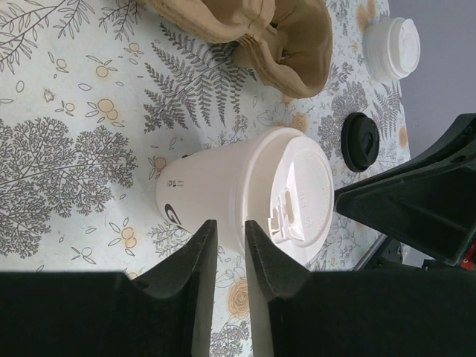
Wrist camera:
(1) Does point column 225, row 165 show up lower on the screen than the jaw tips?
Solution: no
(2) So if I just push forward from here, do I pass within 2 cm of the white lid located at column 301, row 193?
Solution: no
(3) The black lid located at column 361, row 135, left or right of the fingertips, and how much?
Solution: 18 cm right
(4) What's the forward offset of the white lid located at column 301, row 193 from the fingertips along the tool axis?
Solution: 4 cm
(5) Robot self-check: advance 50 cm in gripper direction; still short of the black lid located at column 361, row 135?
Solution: no
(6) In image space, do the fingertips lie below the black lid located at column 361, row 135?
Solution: yes
